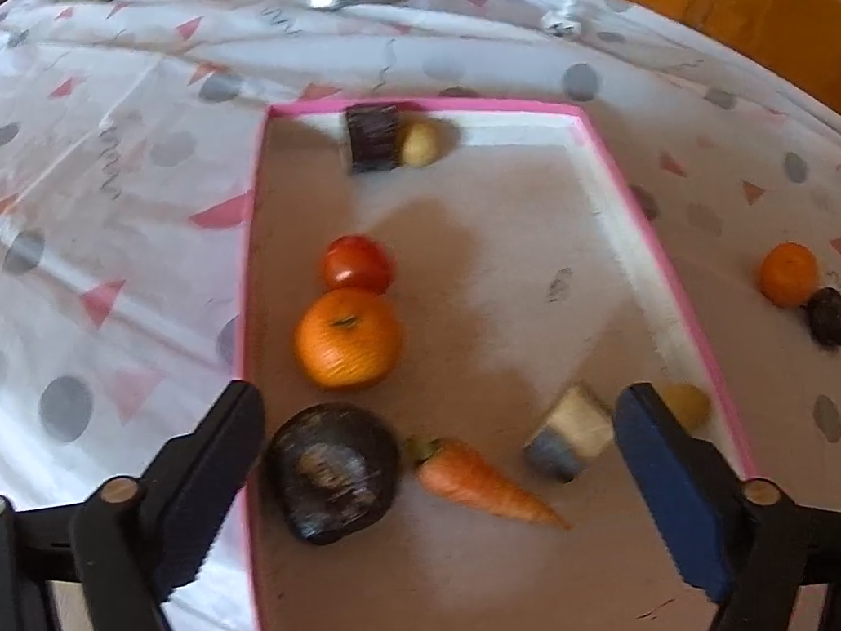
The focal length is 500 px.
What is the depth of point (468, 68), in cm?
35.0
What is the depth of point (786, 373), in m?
0.234
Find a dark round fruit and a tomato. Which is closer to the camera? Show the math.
Dark round fruit: at (830, 317), depth ≈ 24.5 cm
Tomato: at (358, 262), depth ≈ 20.6 cm
Depths: 20.6 < 24.5
Closer to the camera: tomato
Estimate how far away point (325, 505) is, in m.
0.142
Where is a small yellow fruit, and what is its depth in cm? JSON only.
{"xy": [689, 402], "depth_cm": 18.4}
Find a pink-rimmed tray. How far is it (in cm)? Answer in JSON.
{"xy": [444, 619], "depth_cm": 14.1}
